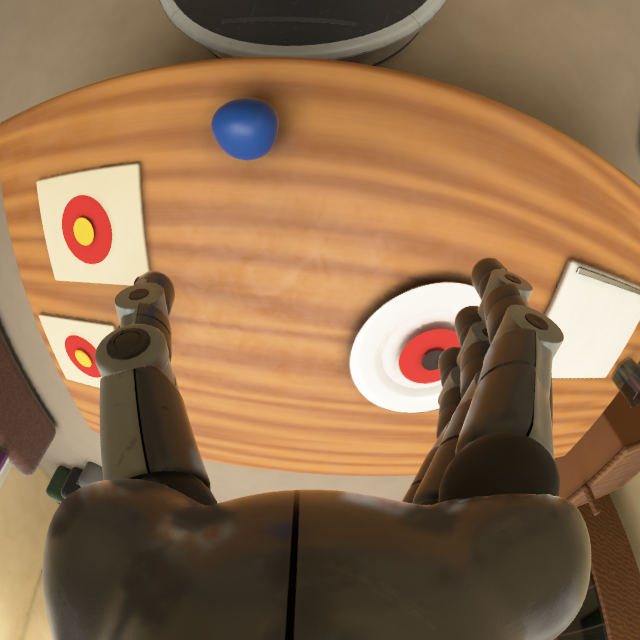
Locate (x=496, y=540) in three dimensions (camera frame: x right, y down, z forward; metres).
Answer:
(0.023, 0.028, 0.027)

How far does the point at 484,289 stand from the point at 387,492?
197.3 cm

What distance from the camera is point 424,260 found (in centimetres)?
37.5

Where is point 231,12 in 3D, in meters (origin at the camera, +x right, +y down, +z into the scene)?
(-0.159, -0.551, 0.322)

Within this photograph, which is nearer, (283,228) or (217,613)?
(217,613)

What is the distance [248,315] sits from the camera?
426mm

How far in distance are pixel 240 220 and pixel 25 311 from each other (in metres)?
1.51

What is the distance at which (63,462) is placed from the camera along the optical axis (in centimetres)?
192.5

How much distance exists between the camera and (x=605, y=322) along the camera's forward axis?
0.40m

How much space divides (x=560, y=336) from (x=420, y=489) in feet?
0.22

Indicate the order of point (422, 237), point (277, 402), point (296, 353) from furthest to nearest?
point (277, 402), point (296, 353), point (422, 237)

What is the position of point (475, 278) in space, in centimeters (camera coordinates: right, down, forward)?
(8.0, -2.1, 14.0)

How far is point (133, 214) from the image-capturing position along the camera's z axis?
0.33m

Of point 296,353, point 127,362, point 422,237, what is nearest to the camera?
point 127,362

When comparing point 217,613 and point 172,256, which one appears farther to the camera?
point 172,256

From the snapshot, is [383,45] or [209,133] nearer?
[209,133]

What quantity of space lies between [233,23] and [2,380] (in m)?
1.98

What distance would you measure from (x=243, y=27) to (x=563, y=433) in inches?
48.04

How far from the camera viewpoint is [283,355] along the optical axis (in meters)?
0.47

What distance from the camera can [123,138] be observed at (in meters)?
0.28

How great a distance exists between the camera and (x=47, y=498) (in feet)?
7.09

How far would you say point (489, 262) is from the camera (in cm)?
13.6

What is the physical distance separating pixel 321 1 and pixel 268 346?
618mm
